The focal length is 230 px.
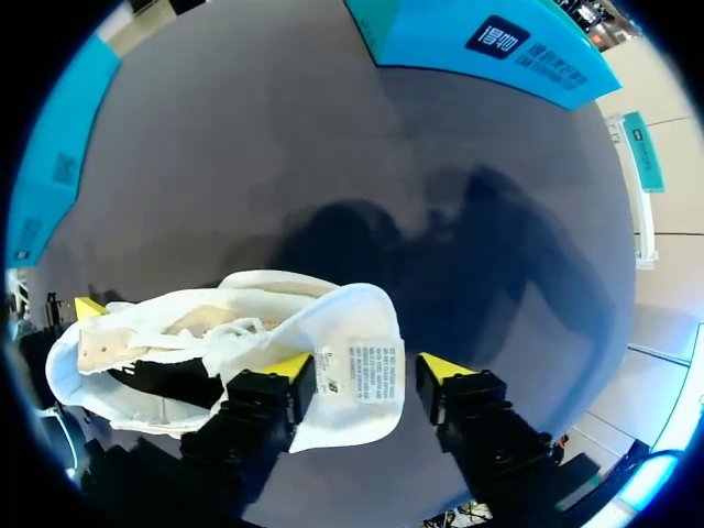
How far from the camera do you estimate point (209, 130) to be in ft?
0.44

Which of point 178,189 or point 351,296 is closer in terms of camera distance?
point 351,296

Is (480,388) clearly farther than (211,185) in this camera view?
No

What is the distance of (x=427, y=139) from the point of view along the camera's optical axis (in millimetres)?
168

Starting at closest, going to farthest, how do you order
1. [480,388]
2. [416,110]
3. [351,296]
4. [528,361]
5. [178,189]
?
[480,388] < [351,296] < [178,189] < [416,110] < [528,361]

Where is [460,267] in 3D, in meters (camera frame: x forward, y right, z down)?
(0.181, 0.076, -0.002)

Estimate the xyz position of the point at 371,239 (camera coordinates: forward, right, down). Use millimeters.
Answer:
(166, 3, -23)

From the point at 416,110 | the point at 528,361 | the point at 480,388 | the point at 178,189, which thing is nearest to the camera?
the point at 480,388

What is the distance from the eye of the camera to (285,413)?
68 millimetres

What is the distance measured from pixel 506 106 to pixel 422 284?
9.24 inches

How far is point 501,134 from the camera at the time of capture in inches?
7.14

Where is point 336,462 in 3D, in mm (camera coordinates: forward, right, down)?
(174, -32, 195)

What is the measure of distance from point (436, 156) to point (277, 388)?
7.53 inches

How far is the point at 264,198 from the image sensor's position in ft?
0.49

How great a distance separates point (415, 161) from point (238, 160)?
0.458 feet

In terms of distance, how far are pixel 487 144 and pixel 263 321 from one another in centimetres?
24.1

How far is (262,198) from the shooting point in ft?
0.49

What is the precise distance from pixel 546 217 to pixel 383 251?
0.20m

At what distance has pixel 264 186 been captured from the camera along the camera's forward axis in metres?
0.15

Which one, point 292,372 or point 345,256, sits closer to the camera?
point 292,372

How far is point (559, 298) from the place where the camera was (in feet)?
0.69

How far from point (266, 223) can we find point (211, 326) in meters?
0.08

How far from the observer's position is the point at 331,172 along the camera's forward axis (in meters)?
0.16
